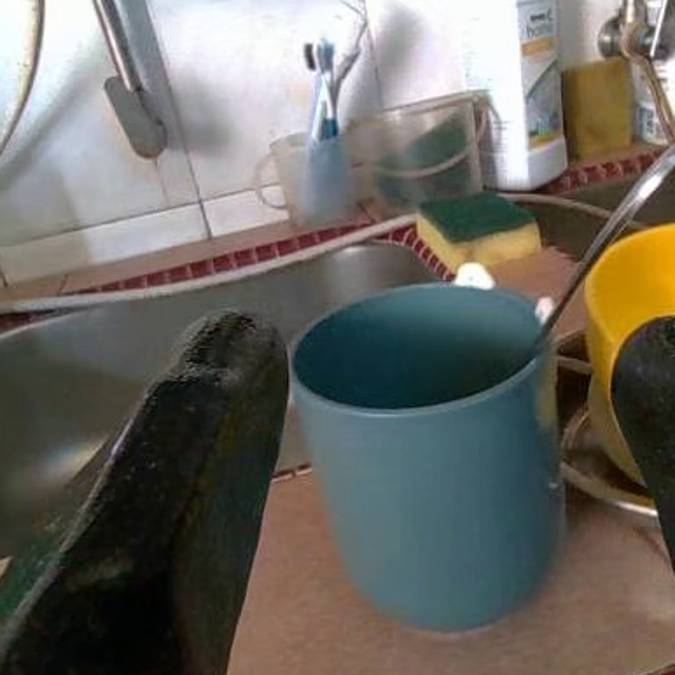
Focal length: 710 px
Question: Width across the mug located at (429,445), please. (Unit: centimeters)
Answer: Approx. 7.3 centimeters

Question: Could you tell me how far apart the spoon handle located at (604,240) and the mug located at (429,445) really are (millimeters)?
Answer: Approx. 72 millimeters

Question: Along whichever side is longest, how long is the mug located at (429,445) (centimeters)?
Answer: Approx. 11.7 centimeters

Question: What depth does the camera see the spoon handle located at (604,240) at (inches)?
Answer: Approx. 7.5 inches

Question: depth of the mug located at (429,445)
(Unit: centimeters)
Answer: Approx. 18.6 centimeters

